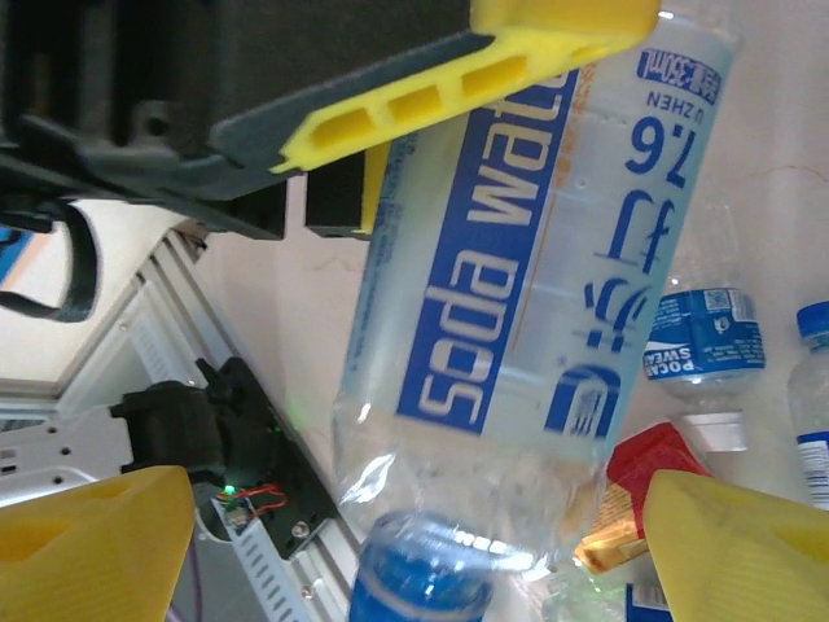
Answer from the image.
### Which direction, left or right, should a viewer glance to move from the blue-labelled bottle at (531, 217) over to the blue cap at (812, 318) in this picture?
Right.

### Would nudging the blue cap at (812, 318) leftward in the camera's view give it more room from the blue-labelled bottle at (531, 217)?
No.

### If an ultrasonic sensor beside the lens pinged both, which echo would return first: the blue-labelled bottle at (531, 217) or the blue cap at (812, 318)?
The blue-labelled bottle.

